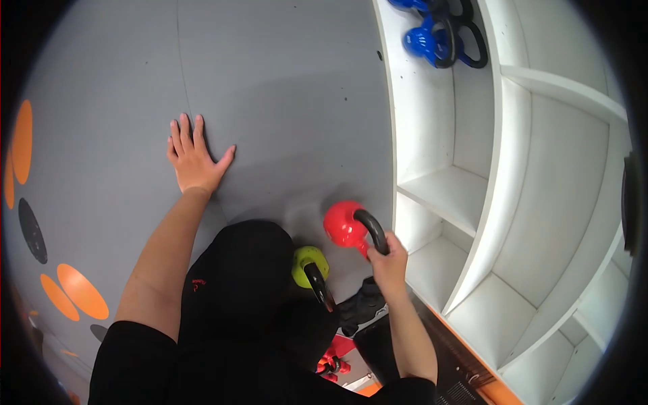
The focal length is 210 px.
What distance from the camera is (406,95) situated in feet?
1.595

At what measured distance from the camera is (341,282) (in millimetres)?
746

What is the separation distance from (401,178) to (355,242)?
10.07 inches

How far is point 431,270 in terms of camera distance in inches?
29.33

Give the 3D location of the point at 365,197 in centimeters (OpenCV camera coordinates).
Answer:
(12.7, -1.8, 58.4)

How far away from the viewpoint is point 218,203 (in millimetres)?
441

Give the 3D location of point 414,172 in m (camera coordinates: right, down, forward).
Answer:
(0.294, -0.101, 0.606)

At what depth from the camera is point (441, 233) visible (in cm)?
85.3

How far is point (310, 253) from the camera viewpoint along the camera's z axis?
51.1 cm

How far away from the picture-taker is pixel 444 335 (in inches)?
37.63

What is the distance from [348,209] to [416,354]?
348mm

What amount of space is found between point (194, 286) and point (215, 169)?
9.12 inches

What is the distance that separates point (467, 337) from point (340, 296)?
1.649 ft

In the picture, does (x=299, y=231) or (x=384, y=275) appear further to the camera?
(x=299, y=231)

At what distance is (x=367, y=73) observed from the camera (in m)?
0.440

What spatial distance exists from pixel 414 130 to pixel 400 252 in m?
0.379

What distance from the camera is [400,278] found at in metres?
0.361

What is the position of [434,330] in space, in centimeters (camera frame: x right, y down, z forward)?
(72.8, 81.8, 100.4)

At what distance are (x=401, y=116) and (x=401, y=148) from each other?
0.095m
